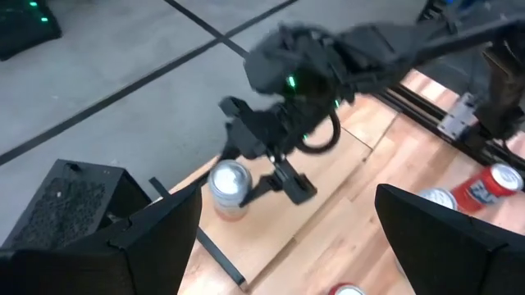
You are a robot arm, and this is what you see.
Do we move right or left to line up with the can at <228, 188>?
left
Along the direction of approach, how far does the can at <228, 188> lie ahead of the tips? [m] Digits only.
0.270
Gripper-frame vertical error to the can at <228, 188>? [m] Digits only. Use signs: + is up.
-0.139
